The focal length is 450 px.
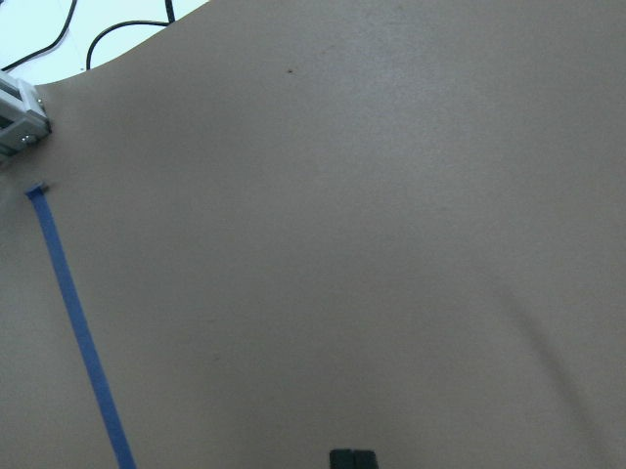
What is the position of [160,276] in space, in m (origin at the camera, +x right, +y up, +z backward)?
(-0.093, -0.026, -0.274)

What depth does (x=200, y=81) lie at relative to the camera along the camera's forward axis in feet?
0.966

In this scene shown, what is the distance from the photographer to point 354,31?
0.915 feet

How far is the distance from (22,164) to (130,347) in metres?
0.150

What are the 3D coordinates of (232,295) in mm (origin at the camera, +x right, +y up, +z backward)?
(-48, -36, -263)

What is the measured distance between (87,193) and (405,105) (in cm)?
21.0

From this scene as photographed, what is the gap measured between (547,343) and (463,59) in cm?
16.3

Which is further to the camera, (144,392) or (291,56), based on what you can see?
(291,56)

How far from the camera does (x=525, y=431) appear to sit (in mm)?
219

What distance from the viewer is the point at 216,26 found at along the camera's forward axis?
0.300 m

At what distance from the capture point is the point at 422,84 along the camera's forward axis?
264mm

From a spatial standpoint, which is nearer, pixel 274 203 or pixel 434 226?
pixel 434 226

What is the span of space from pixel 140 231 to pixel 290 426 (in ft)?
0.486

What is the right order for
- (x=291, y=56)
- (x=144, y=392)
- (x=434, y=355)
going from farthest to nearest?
(x=291, y=56), (x=144, y=392), (x=434, y=355)

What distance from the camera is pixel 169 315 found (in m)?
0.268

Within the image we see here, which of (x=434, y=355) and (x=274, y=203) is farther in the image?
(x=274, y=203)

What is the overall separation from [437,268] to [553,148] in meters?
0.089

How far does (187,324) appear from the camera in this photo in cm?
26.5

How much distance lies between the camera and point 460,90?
0.258m

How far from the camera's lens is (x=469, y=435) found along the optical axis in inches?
8.80

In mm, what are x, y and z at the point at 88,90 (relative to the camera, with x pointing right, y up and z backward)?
(-154, 98, -309)

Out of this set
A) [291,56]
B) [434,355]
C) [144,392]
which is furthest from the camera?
[291,56]

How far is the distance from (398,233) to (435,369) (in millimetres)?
74
